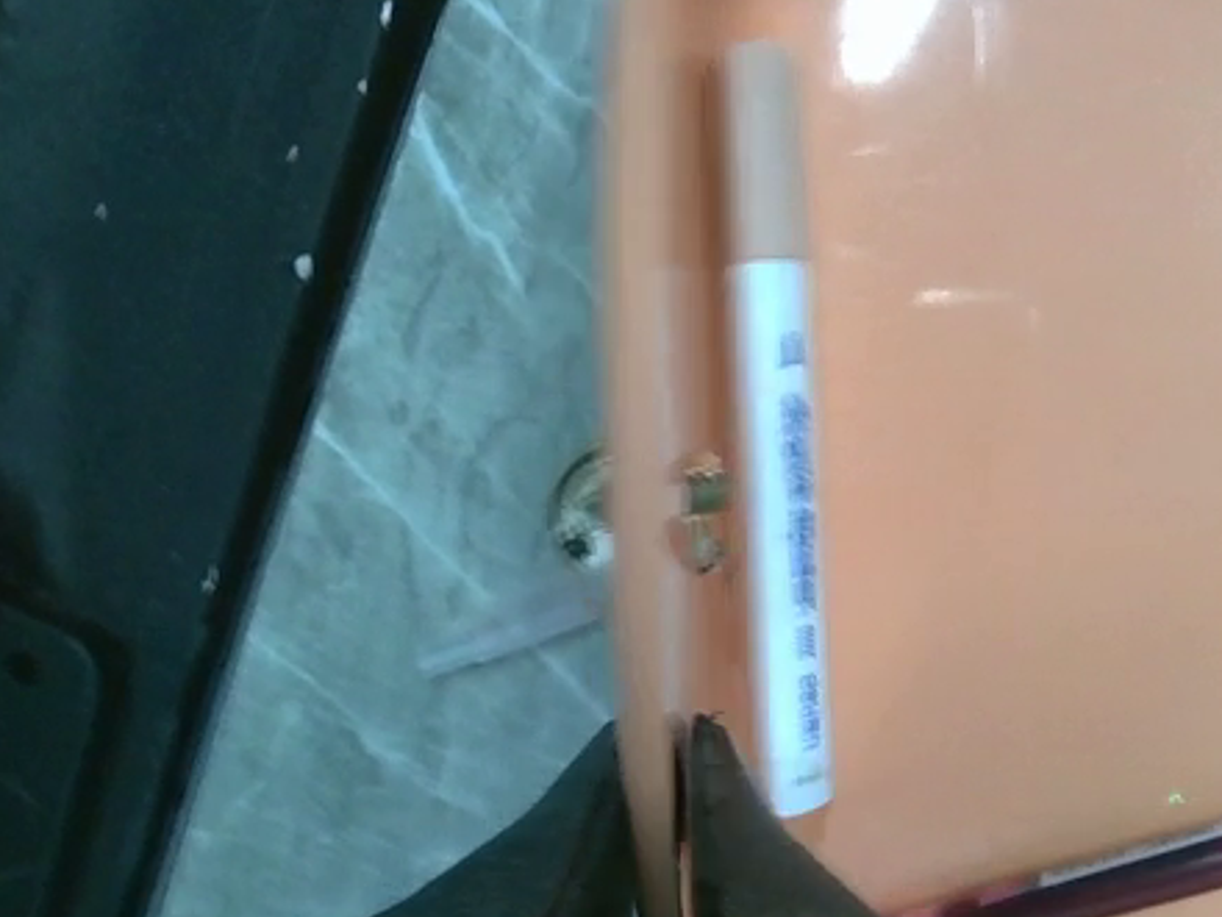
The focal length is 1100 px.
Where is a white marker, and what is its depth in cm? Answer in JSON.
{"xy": [765, 134], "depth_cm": 15.6}
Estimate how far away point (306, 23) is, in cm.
17.4
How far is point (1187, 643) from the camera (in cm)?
17.5
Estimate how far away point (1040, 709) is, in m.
0.179
